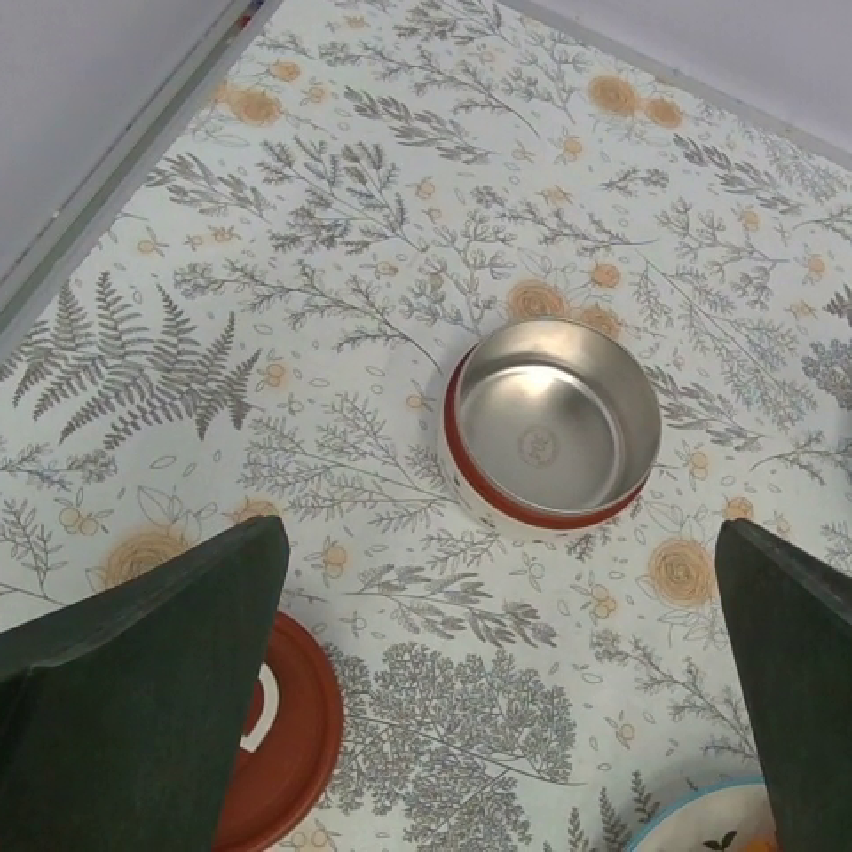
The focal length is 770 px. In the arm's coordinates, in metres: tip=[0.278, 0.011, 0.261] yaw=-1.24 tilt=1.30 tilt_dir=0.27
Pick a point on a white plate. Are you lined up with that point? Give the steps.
White plate: pixel (726, 808)
Spot straight below the gripper: (391, 677)
Offset right in the image ~ 0.166 m
Offset up in the image ~ -0.058 m
Image right, in the arm's axes = (cos(yaw), sin(yaw)) = (cos(-1.24), sin(-1.24)) = (0.325, -0.946)
Image up, in the arm's axes = (-sin(yaw), cos(yaw)) = (0.946, 0.325)
Move = offset right * image right + offset up * image up = 0.166 * (0.325, -0.946) + (-0.058) * (0.946, 0.325) = (-0.001, -0.176) m
Goal = tip + move = (0.278, 0.011) + (-0.001, -0.176) = (0.277, -0.165) m
Distance to move = sqrt((-0.001)**2 + (-0.176)**2) = 0.176 m
Lined up (within 0.02 m)? 0.176 >= 0.02, so no
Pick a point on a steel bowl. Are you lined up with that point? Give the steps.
Steel bowl: pixel (549, 407)
Spot straight below the gripper: (391, 677)
Offset right in the image ~ 0.079 m
Offset up in the image ~ 0.153 m
Image right, in the arm's axes = (cos(yaw), sin(yaw)) = (cos(-1.24), sin(-1.24)) = (0.325, -0.946)
Image up, in the arm's axes = (-sin(yaw), cos(yaw)) = (0.946, 0.325)
Move = offset right * image right + offset up * image up = 0.079 * (0.325, -0.946) + 0.153 * (0.946, 0.325) = (0.170, -0.025) m
Goal = tip + move = (0.278, 0.011) + (0.170, -0.025) = (0.448, -0.014) m
Distance to move = sqrt(0.170**2 + (-0.025)**2) = 0.172 m
Lined up (within 0.02 m)? 0.172 >= 0.02, so no
